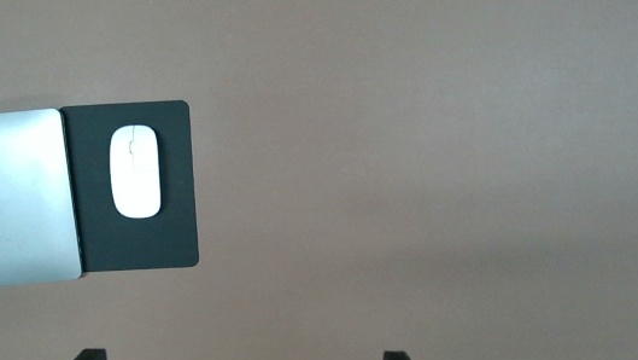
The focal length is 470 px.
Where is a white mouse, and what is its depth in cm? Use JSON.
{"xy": [134, 166], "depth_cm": 57.2}
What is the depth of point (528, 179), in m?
0.592
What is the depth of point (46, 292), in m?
0.598
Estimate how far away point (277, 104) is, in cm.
57.8
